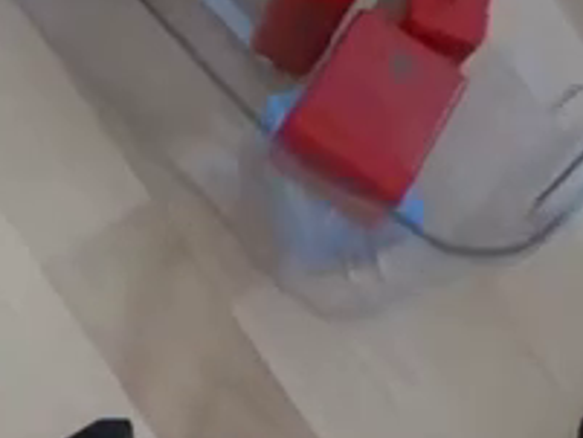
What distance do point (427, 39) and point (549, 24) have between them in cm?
11.6

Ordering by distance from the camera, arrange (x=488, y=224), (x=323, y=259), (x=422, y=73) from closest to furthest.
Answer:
1. (x=422, y=73)
2. (x=323, y=259)
3. (x=488, y=224)

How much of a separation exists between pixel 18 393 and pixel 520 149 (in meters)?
0.23

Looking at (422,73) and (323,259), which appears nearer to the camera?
(422,73)

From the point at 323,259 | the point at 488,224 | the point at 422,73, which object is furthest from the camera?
the point at 488,224

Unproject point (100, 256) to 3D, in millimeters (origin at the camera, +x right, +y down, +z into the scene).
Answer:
(-68, 14, 332)

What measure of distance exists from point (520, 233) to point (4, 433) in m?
0.21

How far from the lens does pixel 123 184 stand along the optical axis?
0.34 meters

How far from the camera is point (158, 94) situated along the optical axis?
1.179 feet

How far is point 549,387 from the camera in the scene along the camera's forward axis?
1.200 ft

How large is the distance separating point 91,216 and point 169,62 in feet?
0.23

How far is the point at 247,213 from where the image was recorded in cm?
35.4

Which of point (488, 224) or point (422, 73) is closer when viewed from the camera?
point (422, 73)

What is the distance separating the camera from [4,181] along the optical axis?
1.087 feet

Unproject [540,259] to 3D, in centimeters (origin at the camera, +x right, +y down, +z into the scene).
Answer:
(10.1, 1.7, 38.4)

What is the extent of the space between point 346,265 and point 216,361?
6.3cm

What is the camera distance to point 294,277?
35.0cm

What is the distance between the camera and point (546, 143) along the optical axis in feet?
1.32

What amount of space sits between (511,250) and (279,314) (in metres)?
0.10

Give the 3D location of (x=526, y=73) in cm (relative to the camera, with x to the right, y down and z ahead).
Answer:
(10.1, -6.2, 41.3)

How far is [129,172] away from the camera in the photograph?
34.6cm

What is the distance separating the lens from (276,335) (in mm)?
341
